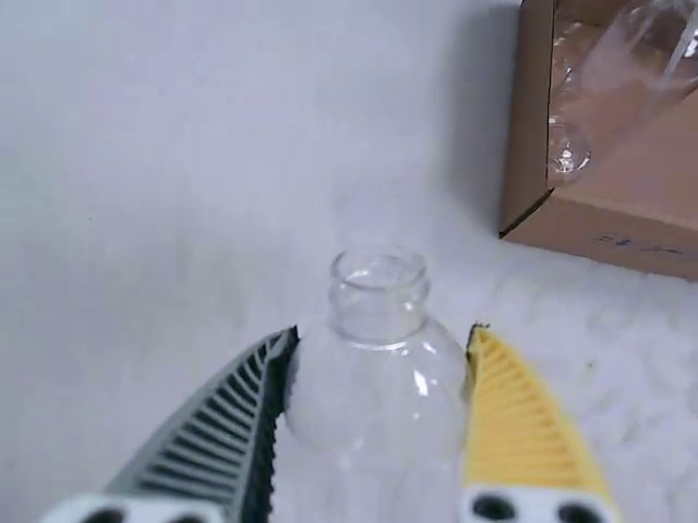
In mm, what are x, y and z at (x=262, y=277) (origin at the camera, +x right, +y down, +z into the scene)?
(-41, 6, 229)

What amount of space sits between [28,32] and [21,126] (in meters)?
0.058

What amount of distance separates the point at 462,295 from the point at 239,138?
13.6 centimetres

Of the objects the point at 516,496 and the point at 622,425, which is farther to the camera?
the point at 622,425

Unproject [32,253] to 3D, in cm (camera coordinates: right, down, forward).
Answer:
(-14.4, -0.5, 22.3)

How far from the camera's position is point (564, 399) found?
8.77 inches

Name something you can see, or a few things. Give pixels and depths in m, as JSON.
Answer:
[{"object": "cardboard box", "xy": [525, 131], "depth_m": 0.239}, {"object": "open-necked bottle", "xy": [376, 402], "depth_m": 0.107}]

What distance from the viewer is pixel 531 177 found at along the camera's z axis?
8.61 inches

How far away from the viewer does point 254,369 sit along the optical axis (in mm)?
109

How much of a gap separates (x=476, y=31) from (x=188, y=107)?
16.8cm

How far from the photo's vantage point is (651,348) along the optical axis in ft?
0.769

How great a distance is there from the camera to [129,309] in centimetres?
21.9

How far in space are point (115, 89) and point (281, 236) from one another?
0.383 ft

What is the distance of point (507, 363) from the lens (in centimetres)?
11.1

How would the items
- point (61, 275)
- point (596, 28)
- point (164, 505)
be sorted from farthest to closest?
point (596, 28) > point (61, 275) > point (164, 505)

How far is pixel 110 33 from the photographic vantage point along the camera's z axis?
262 mm

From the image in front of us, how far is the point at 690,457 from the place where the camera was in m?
0.220
